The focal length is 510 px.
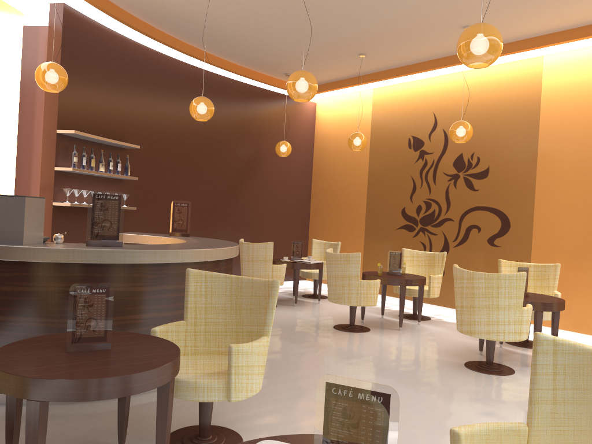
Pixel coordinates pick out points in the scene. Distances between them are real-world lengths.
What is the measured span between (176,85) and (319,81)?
2.89 metres

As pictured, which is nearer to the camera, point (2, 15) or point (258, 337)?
point (258, 337)

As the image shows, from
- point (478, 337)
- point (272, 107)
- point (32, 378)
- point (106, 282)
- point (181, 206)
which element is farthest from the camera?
point (272, 107)

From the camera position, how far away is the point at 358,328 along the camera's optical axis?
6582mm

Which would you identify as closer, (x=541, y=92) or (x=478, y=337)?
(x=478, y=337)

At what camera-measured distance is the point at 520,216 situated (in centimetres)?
737

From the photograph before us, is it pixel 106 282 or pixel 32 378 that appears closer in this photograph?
pixel 32 378

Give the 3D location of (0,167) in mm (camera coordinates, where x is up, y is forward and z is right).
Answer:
(665, 6308, -3631)

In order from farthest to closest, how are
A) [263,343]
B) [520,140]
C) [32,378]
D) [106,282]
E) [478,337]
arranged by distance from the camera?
[520,140]
[478,337]
[106,282]
[263,343]
[32,378]

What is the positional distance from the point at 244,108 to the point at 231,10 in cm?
289

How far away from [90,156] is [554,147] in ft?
20.4

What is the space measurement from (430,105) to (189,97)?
3995 millimetres

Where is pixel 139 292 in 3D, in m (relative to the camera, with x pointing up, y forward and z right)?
(-0.52, 3.77, -1.16)

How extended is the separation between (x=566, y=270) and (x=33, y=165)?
7352 millimetres

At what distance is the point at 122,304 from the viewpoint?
3706 mm

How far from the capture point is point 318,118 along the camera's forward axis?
34.8 ft

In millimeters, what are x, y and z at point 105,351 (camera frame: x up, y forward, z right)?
(-644, 2546, -946)

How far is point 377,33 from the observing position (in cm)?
707

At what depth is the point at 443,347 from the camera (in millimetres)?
5935

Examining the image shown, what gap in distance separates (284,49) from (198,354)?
5833 mm

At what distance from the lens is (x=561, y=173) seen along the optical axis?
697cm

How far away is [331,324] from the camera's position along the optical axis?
6.87 m

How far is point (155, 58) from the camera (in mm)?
7763
